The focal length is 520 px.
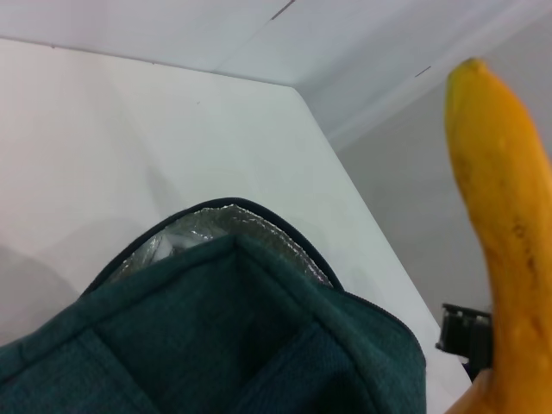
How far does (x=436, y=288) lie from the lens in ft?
4.501

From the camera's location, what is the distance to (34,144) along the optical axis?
1.219ft

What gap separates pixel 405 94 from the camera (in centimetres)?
124.1

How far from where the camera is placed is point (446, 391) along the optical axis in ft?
2.409

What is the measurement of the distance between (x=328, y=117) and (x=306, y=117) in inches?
10.91

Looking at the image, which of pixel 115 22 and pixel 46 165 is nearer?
pixel 46 165

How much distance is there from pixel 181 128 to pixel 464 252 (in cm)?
99.7

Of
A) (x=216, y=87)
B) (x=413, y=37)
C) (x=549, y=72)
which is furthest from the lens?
(x=549, y=72)

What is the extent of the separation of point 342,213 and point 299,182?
102 millimetres

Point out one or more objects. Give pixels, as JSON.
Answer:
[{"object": "banana", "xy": [504, 250]}]

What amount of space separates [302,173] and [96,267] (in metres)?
0.408

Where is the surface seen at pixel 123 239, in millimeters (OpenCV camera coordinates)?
(-109, 22, 392)

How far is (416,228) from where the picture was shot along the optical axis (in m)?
1.369

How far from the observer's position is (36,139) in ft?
1.232

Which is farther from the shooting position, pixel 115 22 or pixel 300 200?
pixel 300 200

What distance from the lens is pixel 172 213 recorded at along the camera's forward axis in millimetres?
454

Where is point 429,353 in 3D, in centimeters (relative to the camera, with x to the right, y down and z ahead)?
(22.6, 20.6, 75.6)

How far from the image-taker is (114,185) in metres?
0.415
